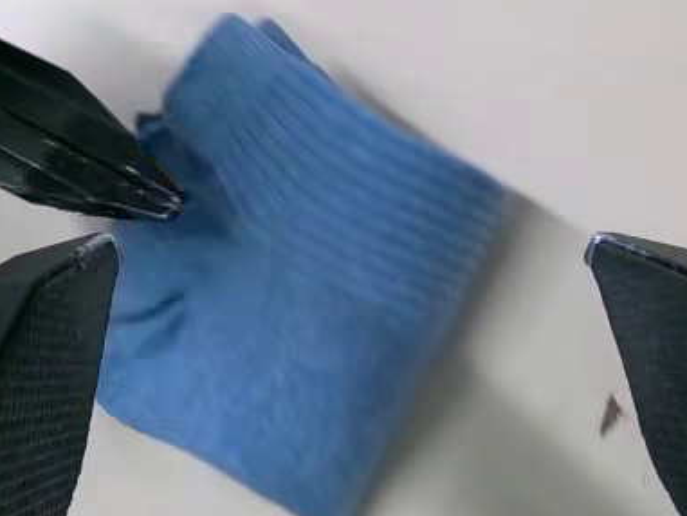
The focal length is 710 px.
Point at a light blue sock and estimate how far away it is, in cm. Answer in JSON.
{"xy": [282, 316], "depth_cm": 15.9}
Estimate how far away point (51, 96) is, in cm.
16.1
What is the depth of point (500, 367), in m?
0.141
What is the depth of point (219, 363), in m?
0.164
